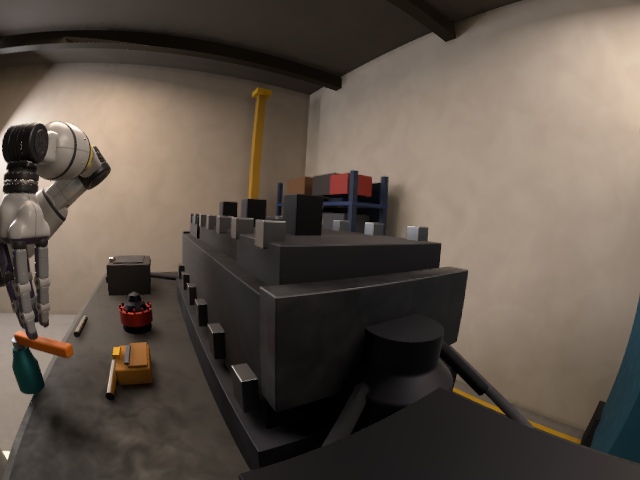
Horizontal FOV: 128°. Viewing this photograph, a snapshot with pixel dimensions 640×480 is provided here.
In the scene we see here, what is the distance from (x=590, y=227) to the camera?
119.2cm

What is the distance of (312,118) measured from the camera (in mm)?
3896

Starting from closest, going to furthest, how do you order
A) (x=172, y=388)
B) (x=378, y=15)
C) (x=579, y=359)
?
(x=172, y=388) < (x=579, y=359) < (x=378, y=15)

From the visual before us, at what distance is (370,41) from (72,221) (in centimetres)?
383.1

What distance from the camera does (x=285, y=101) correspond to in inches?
148.27

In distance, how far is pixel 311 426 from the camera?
36.8cm

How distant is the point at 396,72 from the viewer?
2.518 meters

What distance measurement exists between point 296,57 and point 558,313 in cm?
347.7

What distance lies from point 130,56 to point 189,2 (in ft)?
4.283

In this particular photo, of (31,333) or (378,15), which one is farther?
(378,15)

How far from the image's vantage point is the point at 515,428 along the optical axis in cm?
14.1

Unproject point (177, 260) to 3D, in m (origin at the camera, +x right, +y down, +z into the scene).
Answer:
(-1.747, 0.251, 3.220)

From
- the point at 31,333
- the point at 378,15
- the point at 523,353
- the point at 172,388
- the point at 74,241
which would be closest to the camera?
the point at 31,333

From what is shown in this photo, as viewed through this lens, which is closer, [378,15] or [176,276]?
[176,276]

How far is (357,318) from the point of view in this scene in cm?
37.4

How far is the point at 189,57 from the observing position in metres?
2.667

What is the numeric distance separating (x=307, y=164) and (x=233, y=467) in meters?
3.933

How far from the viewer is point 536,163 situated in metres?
1.491

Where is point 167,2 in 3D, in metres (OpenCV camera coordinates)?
(-1.319, -2.053, 1.626)

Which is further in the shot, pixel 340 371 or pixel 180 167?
pixel 180 167

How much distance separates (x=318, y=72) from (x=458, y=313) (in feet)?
11.125

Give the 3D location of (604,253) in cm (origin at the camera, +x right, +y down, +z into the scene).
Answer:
(169.4, 8.0, 110.9)

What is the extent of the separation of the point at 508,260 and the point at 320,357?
1.885 meters
